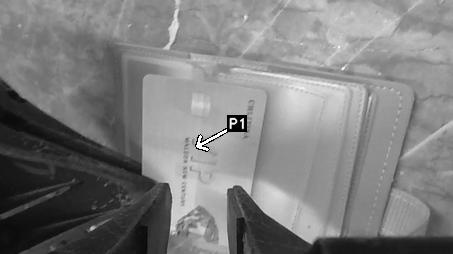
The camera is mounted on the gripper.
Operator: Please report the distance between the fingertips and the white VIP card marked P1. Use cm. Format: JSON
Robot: {"answer_cm": 2.5}
